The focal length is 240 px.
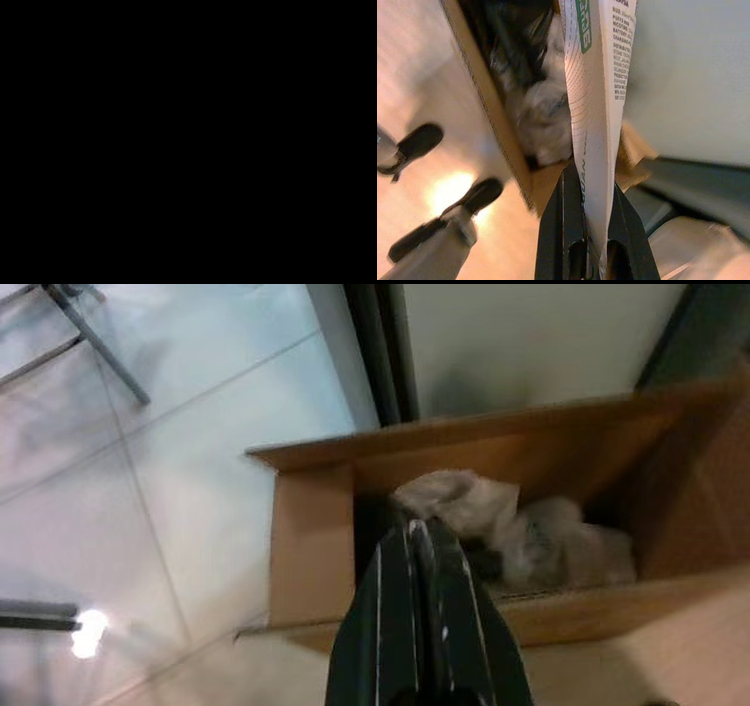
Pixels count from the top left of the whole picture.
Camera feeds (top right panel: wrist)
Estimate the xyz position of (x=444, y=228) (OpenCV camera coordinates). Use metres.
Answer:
(-0.213, 0.163, 0.422)

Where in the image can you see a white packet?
[595, 88]

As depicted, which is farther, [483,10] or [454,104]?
[454,104]

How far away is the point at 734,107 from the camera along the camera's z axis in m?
0.389

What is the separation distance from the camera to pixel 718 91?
0.388 metres

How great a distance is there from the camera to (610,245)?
66mm

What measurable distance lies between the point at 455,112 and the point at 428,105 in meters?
0.070

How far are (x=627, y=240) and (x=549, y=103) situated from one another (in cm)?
47.9

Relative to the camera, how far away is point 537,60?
485 mm

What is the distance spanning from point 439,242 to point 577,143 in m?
0.405

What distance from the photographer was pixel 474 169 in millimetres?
676

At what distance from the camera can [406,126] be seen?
636 millimetres

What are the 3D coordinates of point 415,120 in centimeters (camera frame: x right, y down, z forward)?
(-40.2, -4.5, 63.9)

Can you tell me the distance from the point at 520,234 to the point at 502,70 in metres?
0.483

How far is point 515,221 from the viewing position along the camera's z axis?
0.705 m

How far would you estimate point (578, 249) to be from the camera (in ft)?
0.214

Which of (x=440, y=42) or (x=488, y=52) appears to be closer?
(x=488, y=52)

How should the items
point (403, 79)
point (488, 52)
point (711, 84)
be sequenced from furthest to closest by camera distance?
point (403, 79) > point (488, 52) > point (711, 84)
